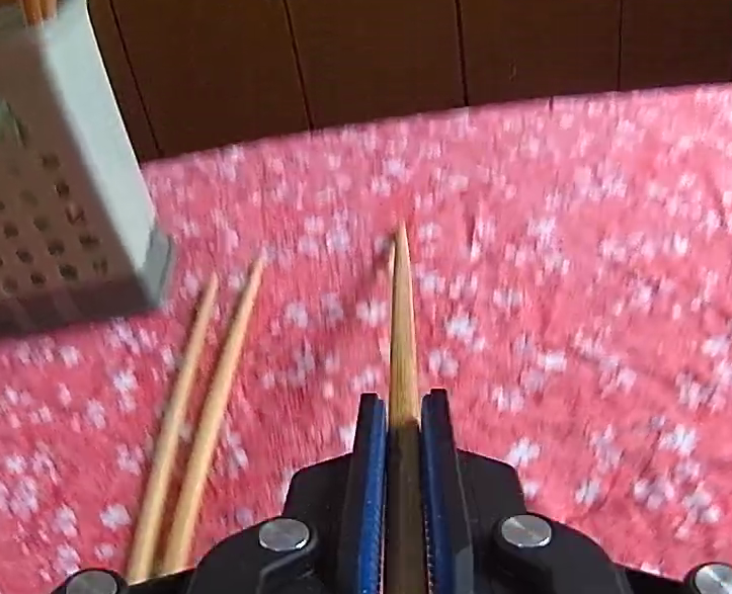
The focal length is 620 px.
- Guess how far the spot at [75, 89] is from the lens. Tell me briefly.
- 8.8 inches.
- Guess how far the spot at [185, 148] is from the lens. Tell me briefly.
- 58.1 inches.
- Guess how far the spot at [371, 190] is from the lens. Tell me briefly.
- 13.5 inches.
- Guess how far the spot at [481, 263] is from the lens. Tell me briefly.
- 11.2 inches.
- Guess how far the spot at [226, 584] is from the lens. Tell me briefly.
- 2.7 inches.
- Guess how far the spot at [258, 117] is from the lens. Tell me briefly.
- 57.1 inches.
- For this image, determine the depth of the spot at [516, 47]. Answer in a sentence.
- I'd say 55.1 inches.
- Now find how far the spot at [226, 584] is from the spot at [258, 117]. Answer in a sentence.
- It comes to 58.2 inches.
